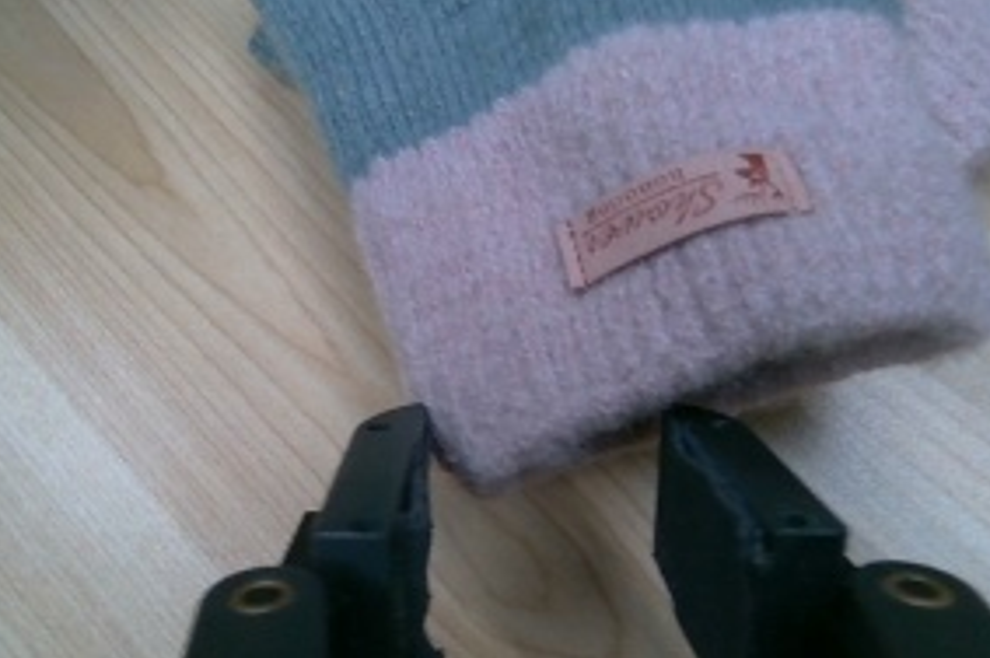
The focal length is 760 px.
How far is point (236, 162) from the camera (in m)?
0.14
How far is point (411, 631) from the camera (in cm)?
7.5
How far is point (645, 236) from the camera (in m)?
0.10
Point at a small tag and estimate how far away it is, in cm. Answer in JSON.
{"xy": [715, 190], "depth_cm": 9.9}
